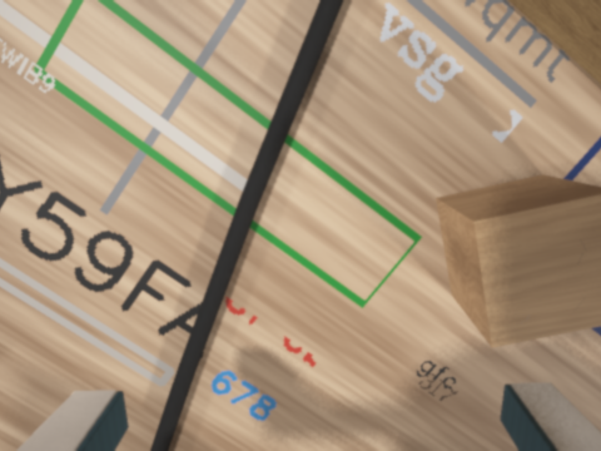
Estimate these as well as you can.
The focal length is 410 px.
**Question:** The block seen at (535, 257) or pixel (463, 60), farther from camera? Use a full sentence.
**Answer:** Of the pair the block seen at (535, 257) and pixel (463, 60), the one farther out is pixel (463, 60).

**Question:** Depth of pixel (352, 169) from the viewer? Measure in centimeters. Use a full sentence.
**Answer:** The distance between the lens and pixel (352, 169) is 13.7 cm.

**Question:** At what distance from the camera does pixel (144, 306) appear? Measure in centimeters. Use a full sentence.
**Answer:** The camera is separated from pixel (144, 306) by 15.2 cm.

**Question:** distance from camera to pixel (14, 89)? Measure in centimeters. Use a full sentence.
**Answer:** From where the picture was taken, pixel (14, 89) is about 13.6 cm away.

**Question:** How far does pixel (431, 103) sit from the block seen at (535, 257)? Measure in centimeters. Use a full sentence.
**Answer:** The 3D distance between the block seen at (535, 257) and pixel (431, 103) comes to 5.8 cm.

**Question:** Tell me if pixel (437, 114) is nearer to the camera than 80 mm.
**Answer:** no

